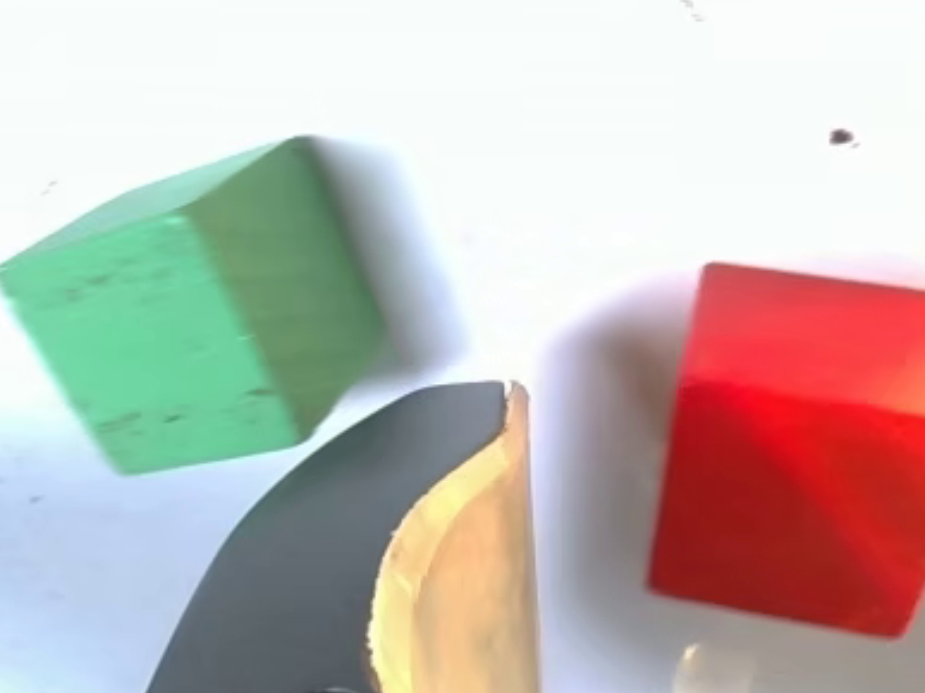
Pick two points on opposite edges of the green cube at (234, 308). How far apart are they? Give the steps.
Actual size ≈ 5.3 cm
Opposite edges: (59, 378), (356, 260)
Size in pixels = √((356 - 59)² + (378 - 260)²) = 320 px
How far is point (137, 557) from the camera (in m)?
0.235
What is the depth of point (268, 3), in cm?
14.8
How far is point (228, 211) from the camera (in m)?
0.137
